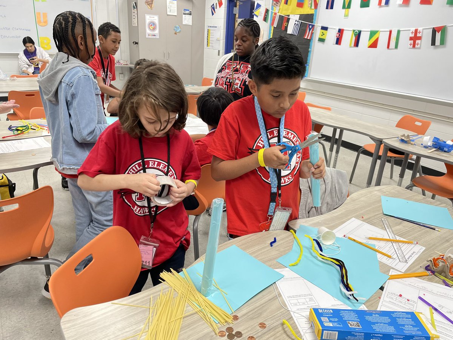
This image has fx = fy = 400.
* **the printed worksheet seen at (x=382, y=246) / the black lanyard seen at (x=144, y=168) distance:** 0.695 meters.
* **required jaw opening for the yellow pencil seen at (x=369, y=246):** 0.008 meters.
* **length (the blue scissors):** 0.119 meters.
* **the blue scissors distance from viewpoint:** 1.030 meters.
